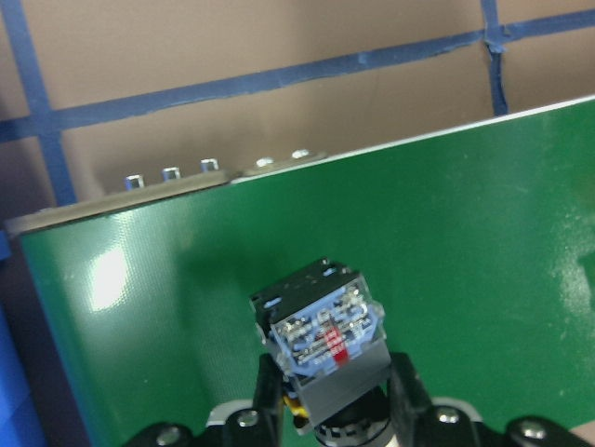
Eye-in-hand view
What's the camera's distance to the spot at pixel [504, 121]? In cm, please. The depth is 18.7 cm.
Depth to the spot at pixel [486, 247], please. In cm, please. Maybe 19.4 cm.
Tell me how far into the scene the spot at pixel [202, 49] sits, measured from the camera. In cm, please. The spot at pixel [202, 49] sits about 22.5 cm away.
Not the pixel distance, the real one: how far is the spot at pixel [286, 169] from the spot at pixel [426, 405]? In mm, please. About 102 mm apart.
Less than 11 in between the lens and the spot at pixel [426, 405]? Yep
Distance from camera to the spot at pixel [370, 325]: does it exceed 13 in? Nope
